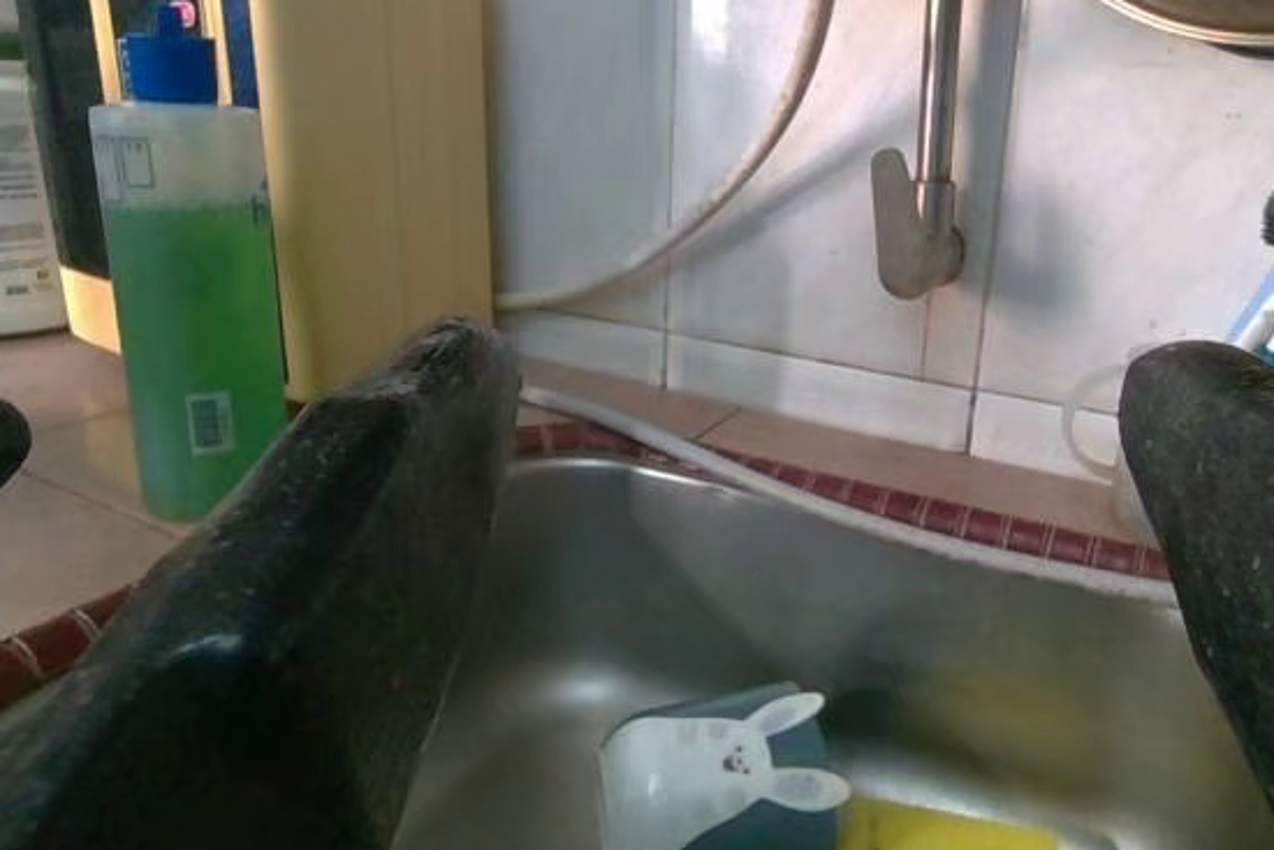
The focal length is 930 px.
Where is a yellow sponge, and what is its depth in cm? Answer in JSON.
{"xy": [892, 844], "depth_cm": 41.1}
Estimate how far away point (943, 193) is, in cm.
45.0
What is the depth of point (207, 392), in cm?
38.2
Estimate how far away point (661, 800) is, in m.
0.388
